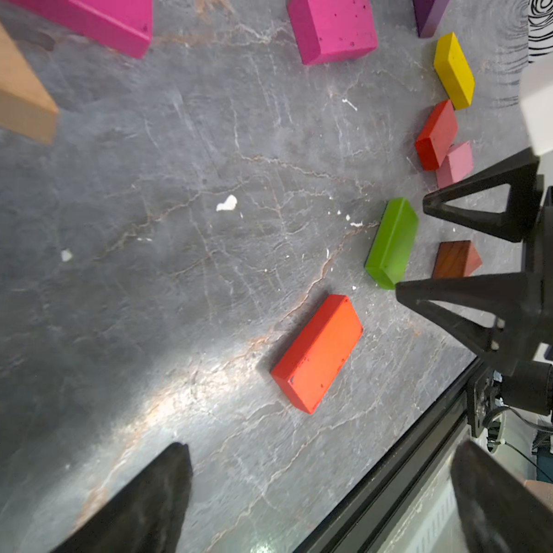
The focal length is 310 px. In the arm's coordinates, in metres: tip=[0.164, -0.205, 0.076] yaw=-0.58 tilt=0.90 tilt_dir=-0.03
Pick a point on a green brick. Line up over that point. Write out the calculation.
Green brick: at (391, 242)
Spot straight below the gripper: (211, 392)
Gap right in the picture ≈ 0.129 m
Gap up in the picture ≈ 0.069 m
Picture right, in the arm's axes = (cos(yaw), sin(yaw)) = (cos(-0.58), sin(-0.58)) = (0.836, -0.548)
Picture up, in the arm's axes = (-sin(yaw), cos(yaw)) = (0.548, 0.836)
Move = gap right × picture right + gap up × picture up = 0.129 × (0.836, -0.548) + 0.069 × (0.548, 0.836) = (0.146, -0.013) m
Target = tip + move = (0.164, -0.205) + (0.146, -0.013) = (0.310, -0.218) m
Distance to move = √(0.146² + (-0.013)²) = 0.147 m
Already lined up (within 0.02 m)? 0.147 ≥ 0.02, so no
